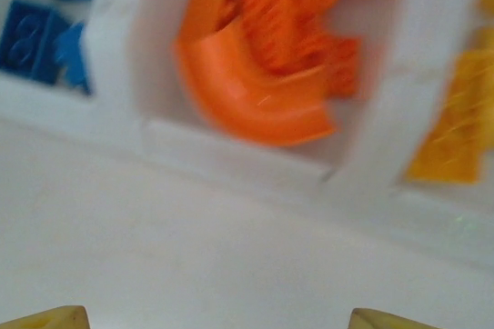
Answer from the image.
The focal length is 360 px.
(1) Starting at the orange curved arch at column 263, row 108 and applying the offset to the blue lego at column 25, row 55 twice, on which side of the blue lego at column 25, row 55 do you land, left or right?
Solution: left
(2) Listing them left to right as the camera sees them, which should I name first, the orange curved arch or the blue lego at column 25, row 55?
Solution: the blue lego
